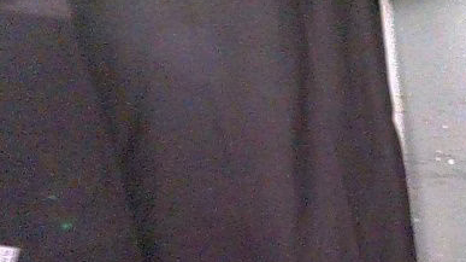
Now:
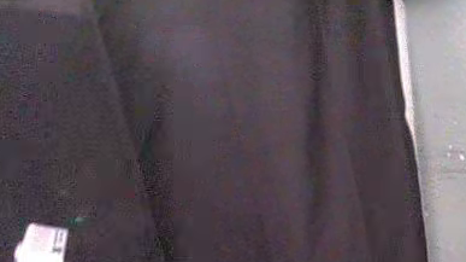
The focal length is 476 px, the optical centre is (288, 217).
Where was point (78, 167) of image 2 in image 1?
[57, 173]
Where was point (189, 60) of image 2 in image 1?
[172, 63]
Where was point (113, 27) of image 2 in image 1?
[92, 28]
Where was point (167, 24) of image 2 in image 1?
[149, 26]
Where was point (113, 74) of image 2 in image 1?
[93, 77]
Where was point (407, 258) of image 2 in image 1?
out of view
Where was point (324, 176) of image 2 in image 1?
[312, 181]
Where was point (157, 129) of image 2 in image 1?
[138, 134]
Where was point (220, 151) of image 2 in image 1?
[205, 156]
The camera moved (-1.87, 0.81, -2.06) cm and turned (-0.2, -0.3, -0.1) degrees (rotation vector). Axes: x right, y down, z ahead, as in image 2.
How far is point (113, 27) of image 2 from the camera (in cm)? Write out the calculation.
Same point in image 1: (92, 28)
Lens distortion: small
Without the rotation = (92, 28) rotated by (0.2, 0.3, 0.1) degrees = (95, 26)
Parallax in x = 95 - 113 = -18 px
Pixels from centre = 95 - 288 = -193 px
Depth = (focal length * move right - pixels from centre * move ahead) / parallax = (476 * (-1.87) - (-193) * (-2.06)) / (-18) = (-890.12 - 397.58) / (-18) = -1287.7 / (-18) = 71.5 cm
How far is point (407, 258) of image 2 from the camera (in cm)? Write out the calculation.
Same point in image 1: out of view, so can't triangulate
Depth: about 91.2 cm
